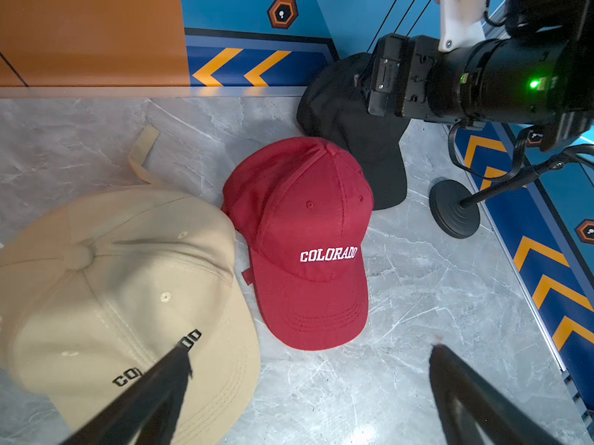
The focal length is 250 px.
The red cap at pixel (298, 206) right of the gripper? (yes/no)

no

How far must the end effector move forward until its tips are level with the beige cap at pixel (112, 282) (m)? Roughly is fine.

0.07 meters

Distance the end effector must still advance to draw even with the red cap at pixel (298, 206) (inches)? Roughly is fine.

7 inches

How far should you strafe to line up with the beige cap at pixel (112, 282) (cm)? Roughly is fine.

left by 14 centimeters

